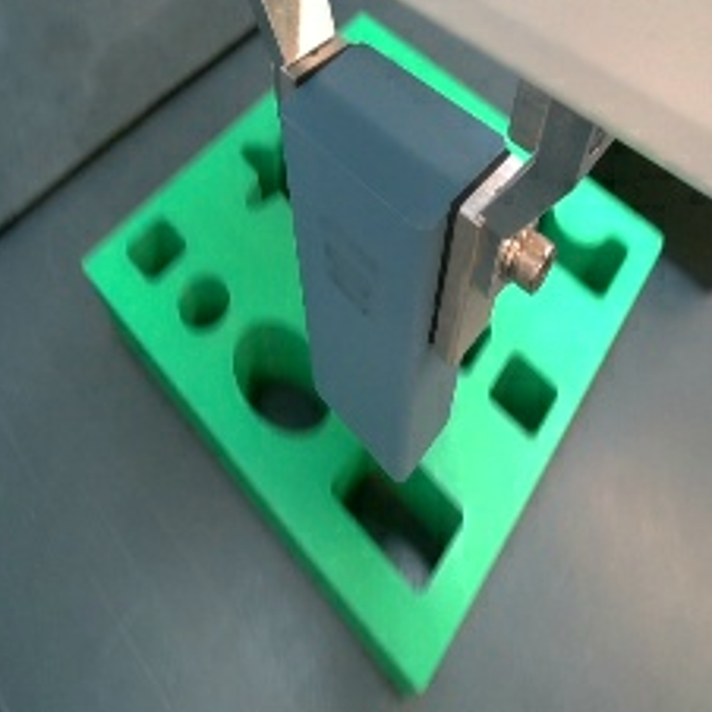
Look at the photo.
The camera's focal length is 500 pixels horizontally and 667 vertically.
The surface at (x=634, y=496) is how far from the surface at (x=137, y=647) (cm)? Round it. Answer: Approx. 27 centimetres.
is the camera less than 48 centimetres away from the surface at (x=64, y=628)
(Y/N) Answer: Y.
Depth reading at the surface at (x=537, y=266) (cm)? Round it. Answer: Approx. 11 centimetres.
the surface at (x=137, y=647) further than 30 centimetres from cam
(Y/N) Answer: N.
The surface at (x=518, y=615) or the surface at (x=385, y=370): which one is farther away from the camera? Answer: The surface at (x=518, y=615).
